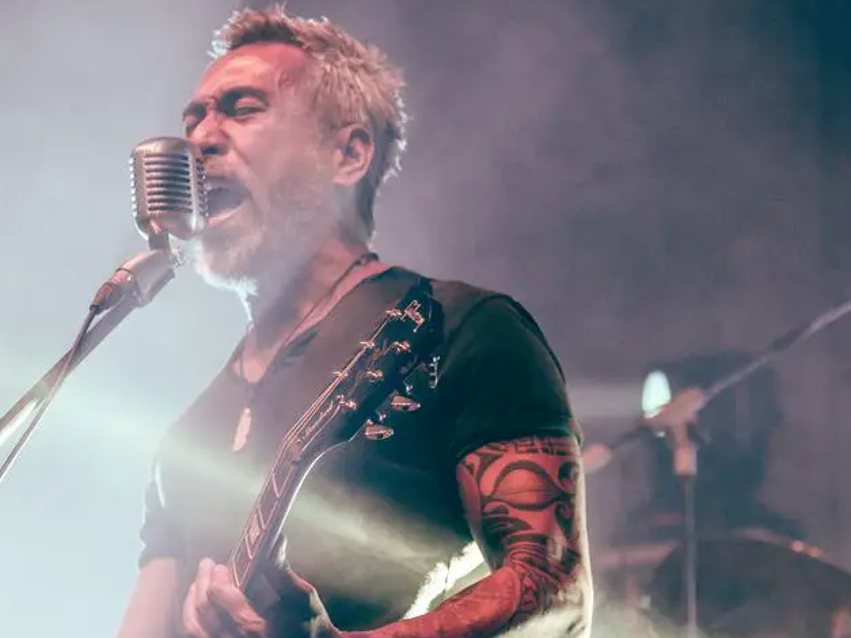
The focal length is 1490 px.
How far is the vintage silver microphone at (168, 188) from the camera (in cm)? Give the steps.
Edge pixels: (168, 136), (168, 237)
True size across the line of sight ≈ 15.6 cm
Size in pixels = 237 − 136 = 101 px
Distance = focal length × true size / size in pixels = 1490 × 15.6 / 101 = 230.1 cm
